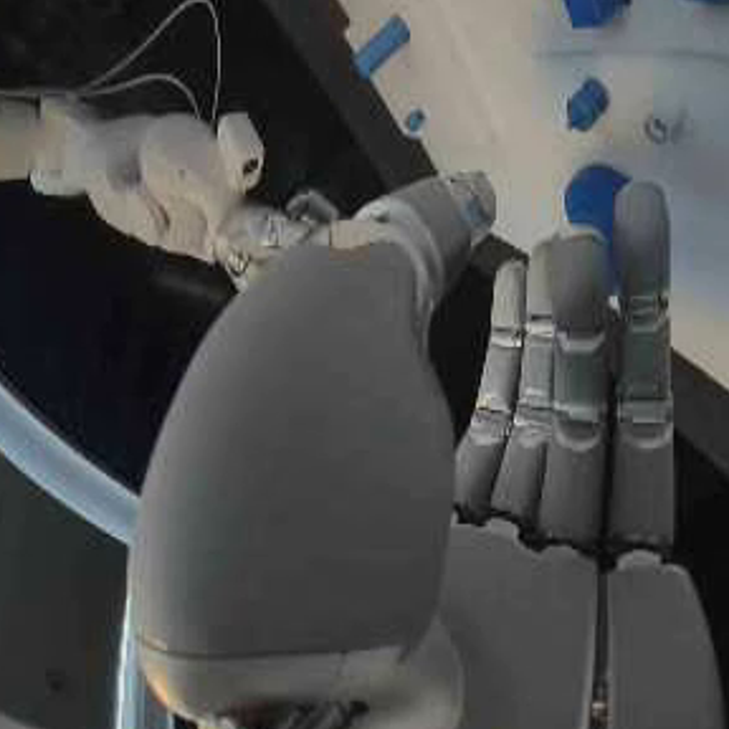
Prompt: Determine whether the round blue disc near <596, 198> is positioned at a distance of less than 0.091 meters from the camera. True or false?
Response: False.

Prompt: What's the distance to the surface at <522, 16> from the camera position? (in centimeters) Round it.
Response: 10

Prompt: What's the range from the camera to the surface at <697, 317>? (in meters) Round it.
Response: 0.12

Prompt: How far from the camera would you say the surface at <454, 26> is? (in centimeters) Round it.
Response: 15

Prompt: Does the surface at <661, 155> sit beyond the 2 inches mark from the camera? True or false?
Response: True.

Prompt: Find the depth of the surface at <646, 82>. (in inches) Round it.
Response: 3

